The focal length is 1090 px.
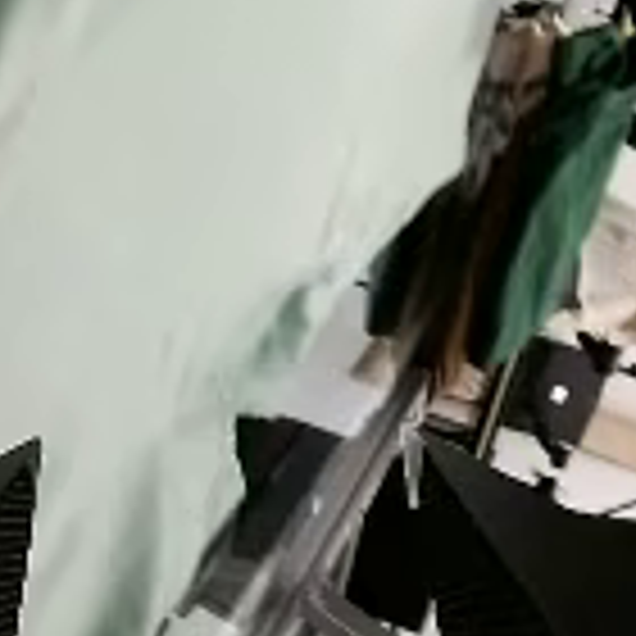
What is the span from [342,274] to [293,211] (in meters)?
0.109

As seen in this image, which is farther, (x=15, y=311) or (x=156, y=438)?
(x=156, y=438)

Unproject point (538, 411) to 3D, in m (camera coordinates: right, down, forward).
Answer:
(0.632, 0.268, 3.214)

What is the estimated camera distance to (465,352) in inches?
40.64

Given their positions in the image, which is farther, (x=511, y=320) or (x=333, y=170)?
(x=511, y=320)

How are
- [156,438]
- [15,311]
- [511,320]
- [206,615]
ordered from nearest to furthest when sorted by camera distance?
[15,311] → [156,438] → [206,615] → [511,320]

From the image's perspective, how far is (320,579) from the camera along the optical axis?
0.758 m

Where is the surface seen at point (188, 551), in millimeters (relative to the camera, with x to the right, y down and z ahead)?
(-50, 91, 422)

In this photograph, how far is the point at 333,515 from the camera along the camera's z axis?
0.820m

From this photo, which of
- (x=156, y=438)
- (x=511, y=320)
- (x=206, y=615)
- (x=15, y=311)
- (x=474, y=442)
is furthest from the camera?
(x=474, y=442)

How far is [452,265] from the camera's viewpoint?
0.982 metres

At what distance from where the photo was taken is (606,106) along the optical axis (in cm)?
88.8

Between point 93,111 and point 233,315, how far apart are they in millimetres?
157

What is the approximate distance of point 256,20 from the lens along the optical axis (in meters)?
0.324

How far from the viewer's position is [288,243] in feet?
1.412

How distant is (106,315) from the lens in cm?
28.9

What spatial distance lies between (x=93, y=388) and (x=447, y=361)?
75.0 centimetres

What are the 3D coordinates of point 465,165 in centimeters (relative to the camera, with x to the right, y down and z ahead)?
(12.2, -12.7, 92.1)

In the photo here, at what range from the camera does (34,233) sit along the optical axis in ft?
0.780

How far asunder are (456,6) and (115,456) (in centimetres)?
36.5

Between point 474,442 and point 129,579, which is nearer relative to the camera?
point 129,579

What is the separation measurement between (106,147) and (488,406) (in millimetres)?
2790

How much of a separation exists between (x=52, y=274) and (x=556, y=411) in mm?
3042
